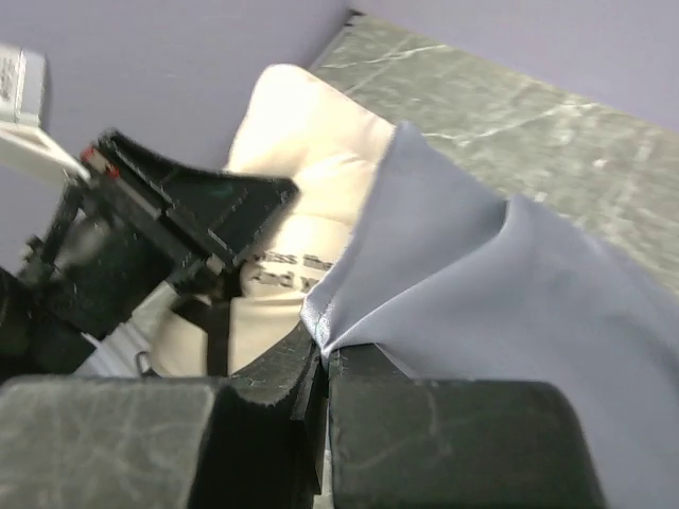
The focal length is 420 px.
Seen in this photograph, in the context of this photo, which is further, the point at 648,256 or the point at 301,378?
the point at 648,256

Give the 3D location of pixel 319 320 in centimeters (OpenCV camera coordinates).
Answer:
(-0.8, 1.9, 11.3)

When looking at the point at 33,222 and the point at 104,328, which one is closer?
the point at 104,328

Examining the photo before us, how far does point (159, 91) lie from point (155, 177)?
1.550ft

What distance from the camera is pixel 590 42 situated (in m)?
0.55

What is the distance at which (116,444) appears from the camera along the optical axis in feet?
0.10

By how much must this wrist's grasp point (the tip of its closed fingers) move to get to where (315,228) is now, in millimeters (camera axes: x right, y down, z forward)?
(-16, -34, 127)

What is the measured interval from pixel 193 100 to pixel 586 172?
608 millimetres

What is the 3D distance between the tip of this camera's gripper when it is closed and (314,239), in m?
0.13

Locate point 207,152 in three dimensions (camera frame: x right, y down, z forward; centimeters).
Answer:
(-25.3, -18.0, 74.7)

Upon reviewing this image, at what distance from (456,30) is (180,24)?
1.421 ft

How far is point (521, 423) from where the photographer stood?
1.23 inches

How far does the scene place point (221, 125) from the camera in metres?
0.74

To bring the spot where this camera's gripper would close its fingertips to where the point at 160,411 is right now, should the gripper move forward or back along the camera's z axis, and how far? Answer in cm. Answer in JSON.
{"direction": "back", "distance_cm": 11.7}

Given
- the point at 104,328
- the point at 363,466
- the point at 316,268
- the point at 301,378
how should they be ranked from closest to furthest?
the point at 363,466 < the point at 301,378 < the point at 104,328 < the point at 316,268

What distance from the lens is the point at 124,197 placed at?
217 mm

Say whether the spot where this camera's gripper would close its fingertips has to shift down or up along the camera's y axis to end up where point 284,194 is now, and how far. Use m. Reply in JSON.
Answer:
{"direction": "up", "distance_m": 0.057}

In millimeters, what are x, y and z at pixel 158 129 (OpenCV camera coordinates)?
(-298, -193, 652)

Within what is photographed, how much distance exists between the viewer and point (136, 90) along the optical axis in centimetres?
59.4

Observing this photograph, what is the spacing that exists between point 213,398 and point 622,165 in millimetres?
678

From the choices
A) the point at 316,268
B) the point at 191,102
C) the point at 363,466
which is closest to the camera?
the point at 363,466

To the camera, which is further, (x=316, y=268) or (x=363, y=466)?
(x=316, y=268)

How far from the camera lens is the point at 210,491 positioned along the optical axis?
0.108ft

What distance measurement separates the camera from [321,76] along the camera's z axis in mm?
771

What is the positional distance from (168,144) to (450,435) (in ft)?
2.43

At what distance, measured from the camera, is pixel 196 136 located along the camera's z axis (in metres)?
0.71
